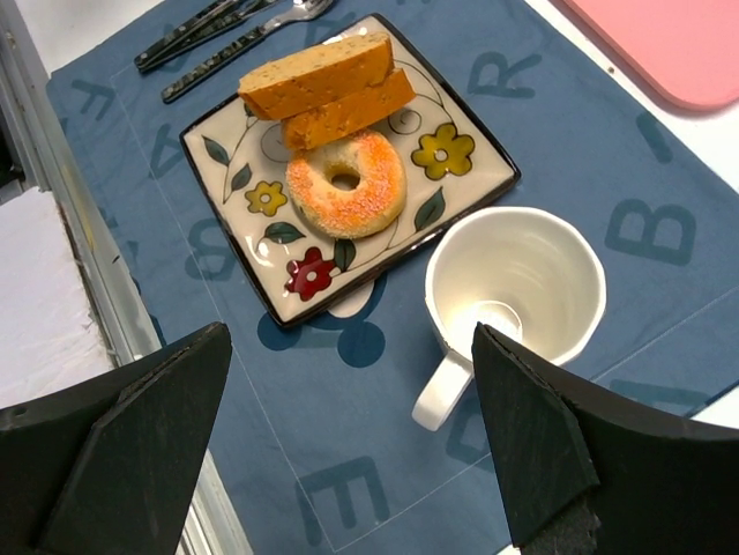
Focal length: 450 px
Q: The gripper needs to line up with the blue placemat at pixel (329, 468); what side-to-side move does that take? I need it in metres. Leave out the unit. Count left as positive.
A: 0.02
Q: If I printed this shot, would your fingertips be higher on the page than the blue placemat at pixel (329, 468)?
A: Yes
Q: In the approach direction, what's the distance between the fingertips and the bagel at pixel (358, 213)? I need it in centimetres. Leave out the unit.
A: 16
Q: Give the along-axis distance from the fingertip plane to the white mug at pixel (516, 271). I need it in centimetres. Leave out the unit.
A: 9
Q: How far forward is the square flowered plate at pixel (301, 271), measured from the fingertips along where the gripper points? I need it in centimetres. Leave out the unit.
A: 14
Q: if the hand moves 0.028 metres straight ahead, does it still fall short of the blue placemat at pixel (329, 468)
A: No
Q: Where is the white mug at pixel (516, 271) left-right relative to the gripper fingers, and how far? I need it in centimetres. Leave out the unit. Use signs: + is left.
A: -9
